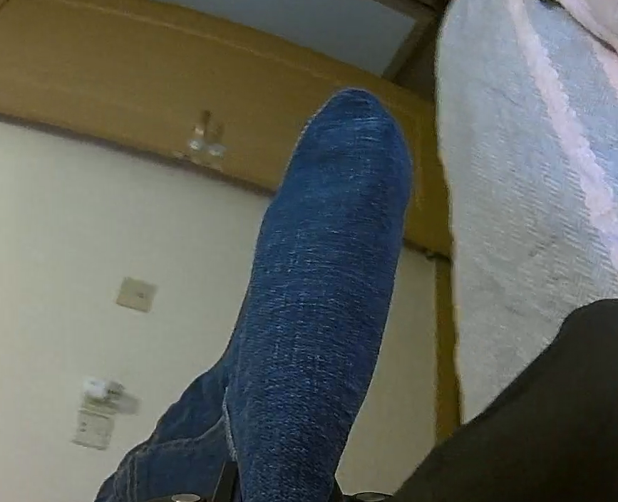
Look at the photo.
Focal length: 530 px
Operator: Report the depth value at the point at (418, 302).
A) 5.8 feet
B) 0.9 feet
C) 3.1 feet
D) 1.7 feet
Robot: A
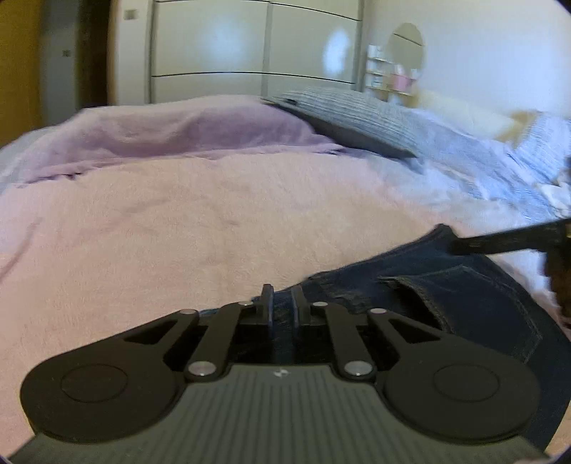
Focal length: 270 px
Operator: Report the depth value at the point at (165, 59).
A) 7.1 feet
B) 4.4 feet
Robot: B
